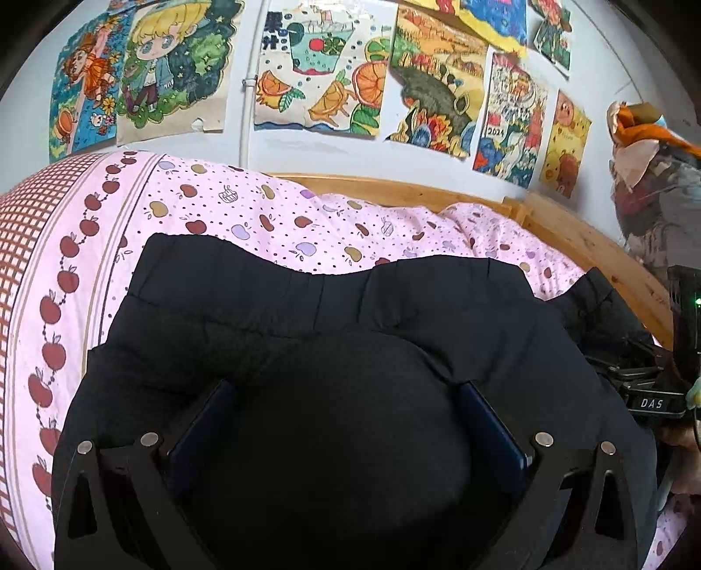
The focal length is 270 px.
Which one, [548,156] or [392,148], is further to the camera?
[548,156]

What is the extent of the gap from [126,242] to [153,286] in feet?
0.259

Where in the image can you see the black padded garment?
[306,315]

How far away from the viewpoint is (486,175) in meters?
0.610

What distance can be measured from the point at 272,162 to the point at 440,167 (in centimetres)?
39.3

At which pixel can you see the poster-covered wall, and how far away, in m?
(314,150), 0.489 m

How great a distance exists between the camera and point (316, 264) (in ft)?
0.833

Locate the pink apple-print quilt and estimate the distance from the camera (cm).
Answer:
(263,215), 26.0 cm

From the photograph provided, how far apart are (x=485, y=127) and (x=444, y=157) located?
0.158 meters

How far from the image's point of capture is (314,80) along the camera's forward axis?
39.2cm

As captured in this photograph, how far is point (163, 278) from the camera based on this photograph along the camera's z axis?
0.118 metres

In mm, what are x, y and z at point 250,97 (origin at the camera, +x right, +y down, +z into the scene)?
(-183, -395, 380)

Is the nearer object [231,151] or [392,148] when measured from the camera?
[231,151]

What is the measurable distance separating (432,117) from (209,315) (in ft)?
2.059

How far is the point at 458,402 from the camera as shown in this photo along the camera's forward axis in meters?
0.098

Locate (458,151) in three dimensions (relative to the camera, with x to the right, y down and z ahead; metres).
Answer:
(0.278, -0.380, 0.554)

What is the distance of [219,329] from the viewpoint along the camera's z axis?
11.9 cm

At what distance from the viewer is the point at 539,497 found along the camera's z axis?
4.0cm

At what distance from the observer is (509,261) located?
0.351 meters

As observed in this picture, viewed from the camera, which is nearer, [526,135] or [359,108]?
[359,108]
